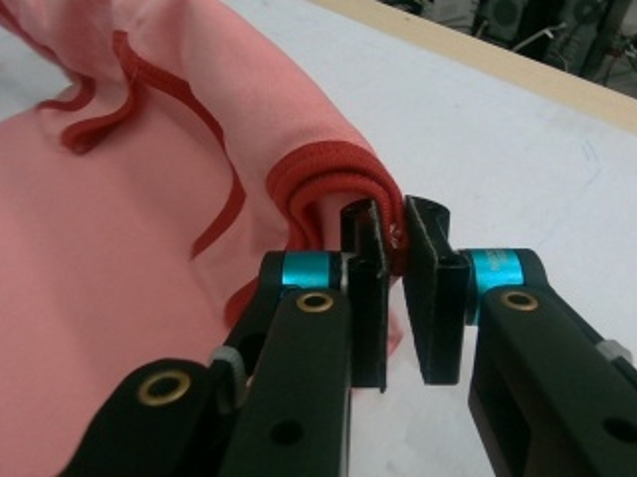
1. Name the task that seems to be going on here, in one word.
folding
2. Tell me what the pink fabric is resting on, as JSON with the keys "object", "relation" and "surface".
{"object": "pink fabric", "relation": "on", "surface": "white tabletop"}
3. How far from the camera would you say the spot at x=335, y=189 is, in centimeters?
12.2 cm.
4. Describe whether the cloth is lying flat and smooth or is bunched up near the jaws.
bunched and folded over
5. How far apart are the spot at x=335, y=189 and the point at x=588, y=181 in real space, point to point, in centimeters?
20.2 cm.
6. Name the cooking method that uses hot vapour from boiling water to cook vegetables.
steaming
